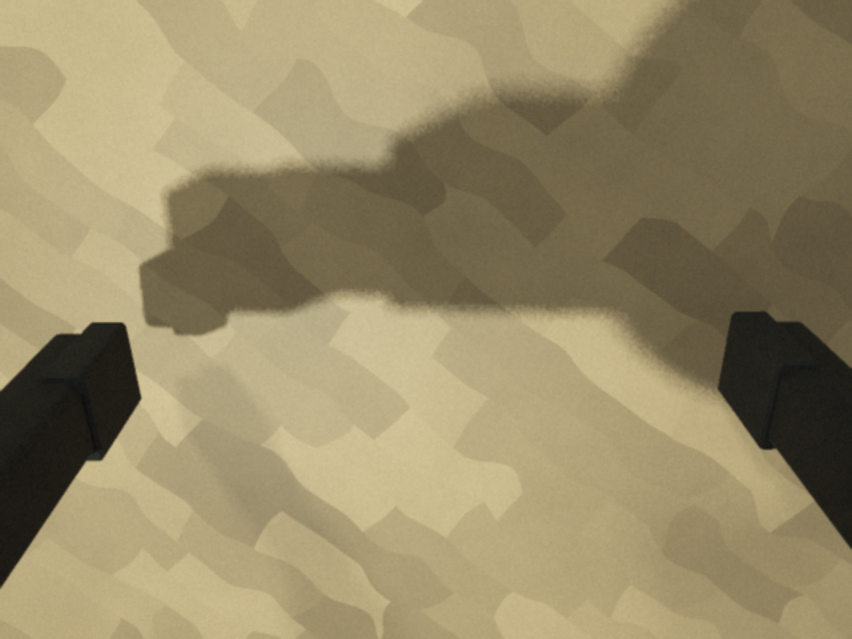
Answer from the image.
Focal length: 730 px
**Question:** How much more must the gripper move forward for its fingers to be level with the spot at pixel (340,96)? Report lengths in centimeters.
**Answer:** 2.5

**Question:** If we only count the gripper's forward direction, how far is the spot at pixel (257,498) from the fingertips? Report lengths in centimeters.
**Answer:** 1.7

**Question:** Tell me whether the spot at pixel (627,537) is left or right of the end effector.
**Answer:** right

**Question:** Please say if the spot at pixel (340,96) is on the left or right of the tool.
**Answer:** left

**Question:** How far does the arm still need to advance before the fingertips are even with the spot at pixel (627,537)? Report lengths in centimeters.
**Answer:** 0.9

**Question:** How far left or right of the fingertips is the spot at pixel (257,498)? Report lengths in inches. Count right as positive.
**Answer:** -1.6

